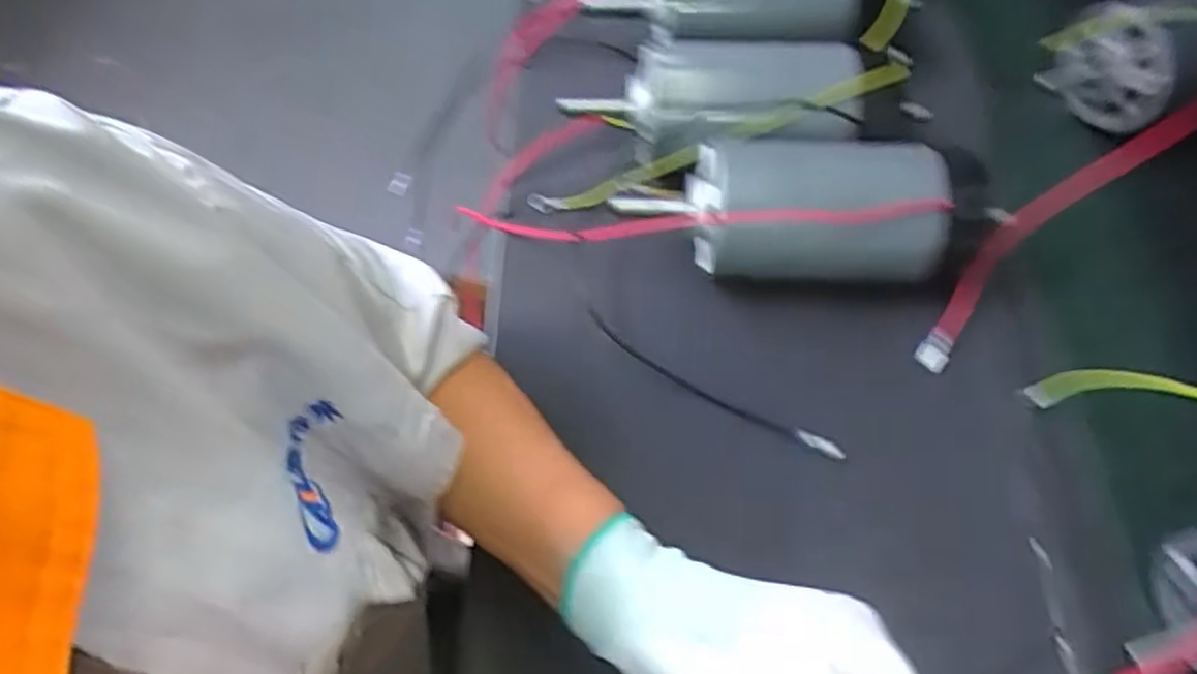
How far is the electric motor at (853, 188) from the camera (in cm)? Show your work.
Endpoints: (686, 197), (984, 201)
Physical span ≈ 17.8 cm
Apparent span = √((984 - 686)² + (201 - 197)²) = 298 px
Focal length ≈ 760 px
Distance = focal length × physical span / apparent span = 760 × 17.8 / 298 = 45.4 cm
